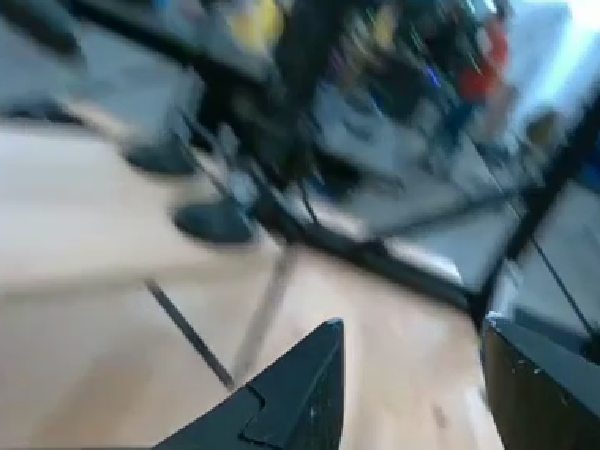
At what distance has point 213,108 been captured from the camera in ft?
3.519

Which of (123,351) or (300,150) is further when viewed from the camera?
(300,150)

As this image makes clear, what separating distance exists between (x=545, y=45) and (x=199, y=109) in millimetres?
4125

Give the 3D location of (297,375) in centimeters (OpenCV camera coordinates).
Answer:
(0.0, 2.3, 7.8)

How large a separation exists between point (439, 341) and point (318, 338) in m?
0.626

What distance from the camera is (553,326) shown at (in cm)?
81.8

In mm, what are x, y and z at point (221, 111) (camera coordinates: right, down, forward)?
(-154, -228, 1069)

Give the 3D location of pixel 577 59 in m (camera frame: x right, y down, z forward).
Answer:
(2.406, -1.448, 4.228)

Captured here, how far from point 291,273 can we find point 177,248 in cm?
33.9

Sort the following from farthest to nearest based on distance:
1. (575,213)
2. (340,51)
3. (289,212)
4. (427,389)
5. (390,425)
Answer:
(575,213), (289,212), (340,51), (427,389), (390,425)

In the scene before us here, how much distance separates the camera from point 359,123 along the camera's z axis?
135.0cm

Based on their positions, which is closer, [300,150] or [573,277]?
[300,150]

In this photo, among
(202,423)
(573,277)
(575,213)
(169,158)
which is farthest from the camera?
(575,213)

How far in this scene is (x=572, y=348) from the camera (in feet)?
2.536

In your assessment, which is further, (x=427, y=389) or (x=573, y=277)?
(x=573, y=277)

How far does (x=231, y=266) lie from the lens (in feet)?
1.227

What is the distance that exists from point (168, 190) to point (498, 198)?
1.546ft

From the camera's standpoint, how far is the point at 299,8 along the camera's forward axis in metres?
0.631

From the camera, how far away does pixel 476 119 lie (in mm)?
4565

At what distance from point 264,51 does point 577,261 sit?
4.182 m

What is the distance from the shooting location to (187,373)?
0.466m

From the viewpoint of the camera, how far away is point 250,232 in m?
0.400

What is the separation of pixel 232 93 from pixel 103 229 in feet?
2.465
